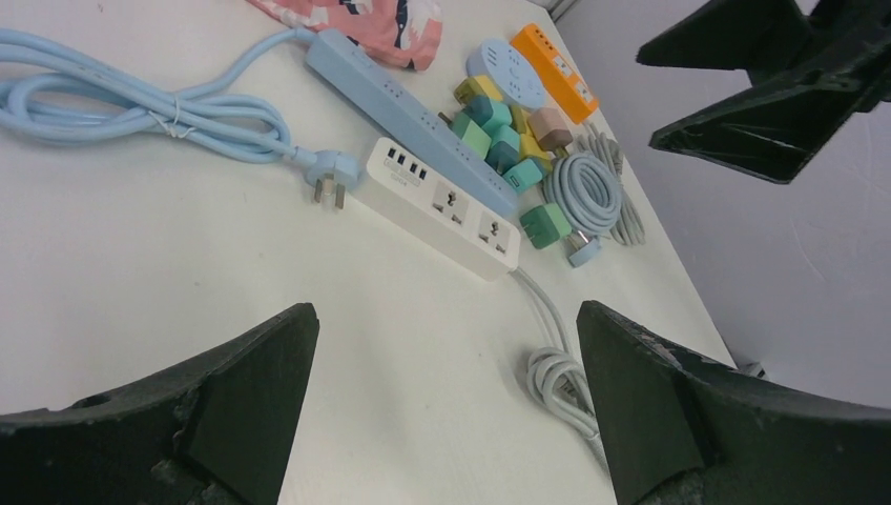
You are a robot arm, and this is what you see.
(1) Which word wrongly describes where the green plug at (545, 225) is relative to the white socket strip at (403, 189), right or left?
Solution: left
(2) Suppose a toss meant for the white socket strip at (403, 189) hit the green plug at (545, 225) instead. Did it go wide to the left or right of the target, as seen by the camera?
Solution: right
